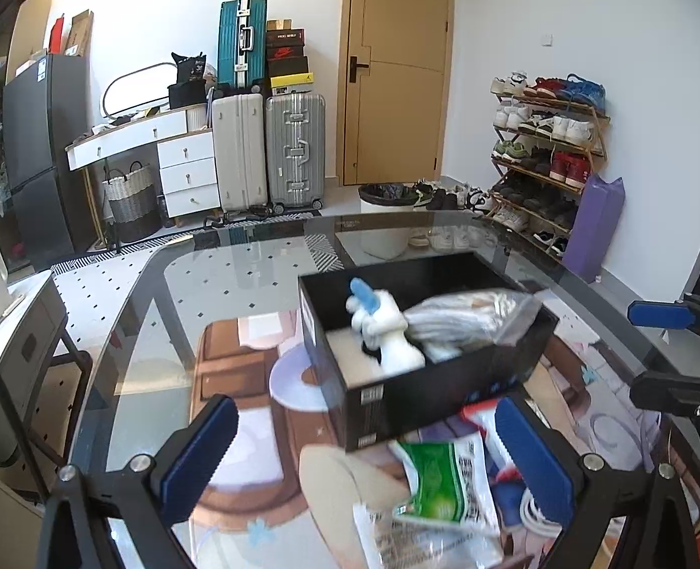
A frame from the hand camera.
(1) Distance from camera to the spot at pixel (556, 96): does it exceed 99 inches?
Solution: no
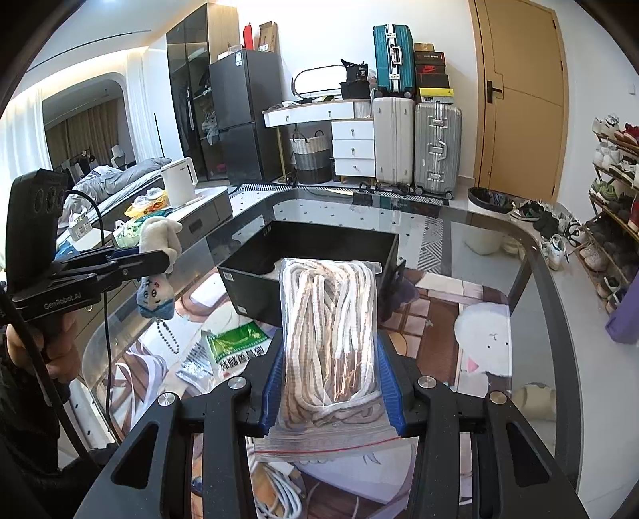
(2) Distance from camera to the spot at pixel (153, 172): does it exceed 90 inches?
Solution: no
